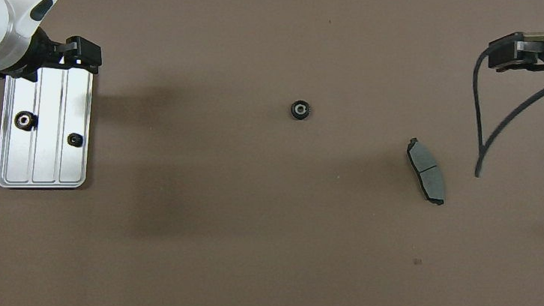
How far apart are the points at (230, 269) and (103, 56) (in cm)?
42.5
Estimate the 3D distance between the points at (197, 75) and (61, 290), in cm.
41.0
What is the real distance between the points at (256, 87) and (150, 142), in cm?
20.1
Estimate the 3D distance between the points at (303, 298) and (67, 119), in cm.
49.3
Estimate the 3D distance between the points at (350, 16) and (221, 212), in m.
0.404
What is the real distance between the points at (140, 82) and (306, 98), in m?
0.289
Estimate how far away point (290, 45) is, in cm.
89.6
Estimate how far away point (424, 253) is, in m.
0.851
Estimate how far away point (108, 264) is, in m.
0.838
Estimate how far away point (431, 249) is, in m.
0.854
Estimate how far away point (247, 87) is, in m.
0.886
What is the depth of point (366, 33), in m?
0.899
